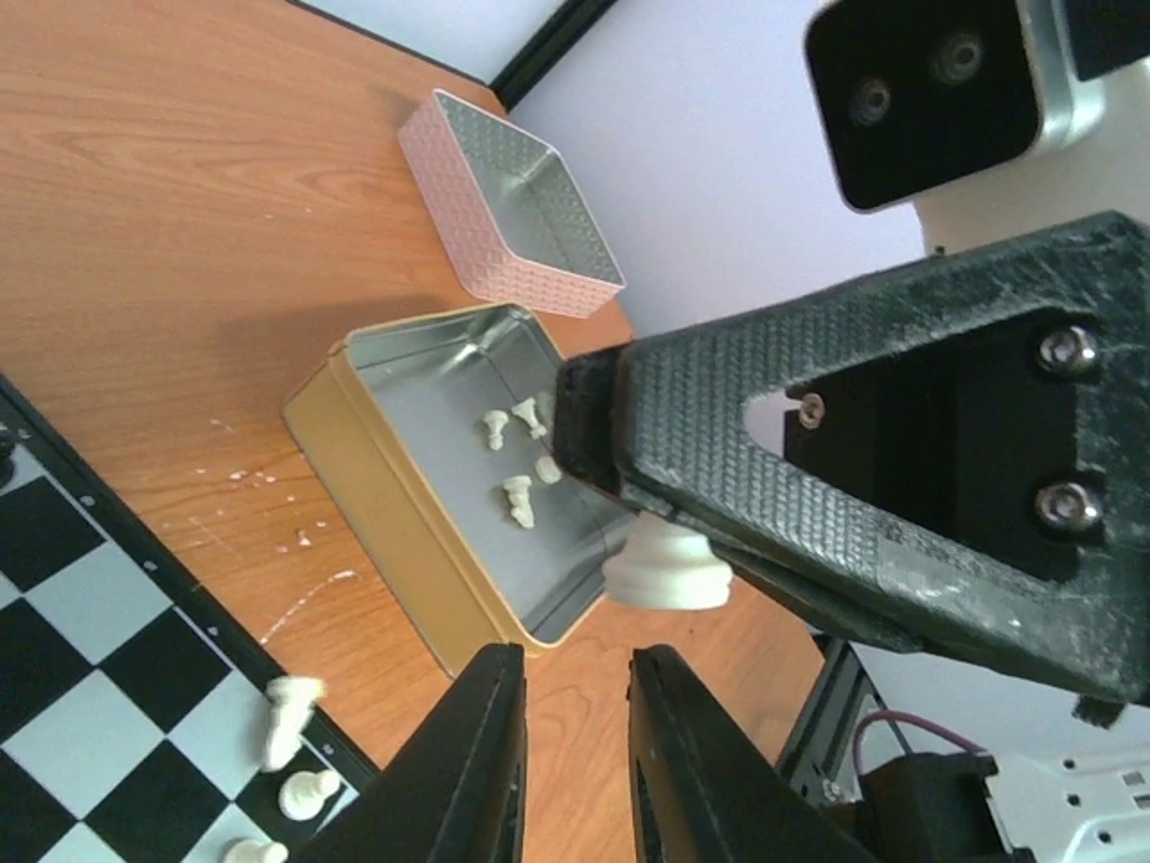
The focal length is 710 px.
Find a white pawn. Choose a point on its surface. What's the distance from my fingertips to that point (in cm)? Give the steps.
Where the fingertips would meet: at (579, 690), depth ~ 9.5 cm
White pawn: at (306, 791), depth ~ 25.0 cm
Forward = object depth - fingertip depth = 25.0 - 9.5 = 15.5 cm
Right of the fingertips ~ -9.6 cm
Down from the fingertips ~ 9.4 cm
Straight-line distance = sqrt(forward**2 + right**2 + down**2) = sqrt(15.5**2 + (-9.6)**2 + 9.4**2) = 20.5 cm
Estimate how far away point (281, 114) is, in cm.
47.6
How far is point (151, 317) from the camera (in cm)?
32.4
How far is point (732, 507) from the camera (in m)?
0.080
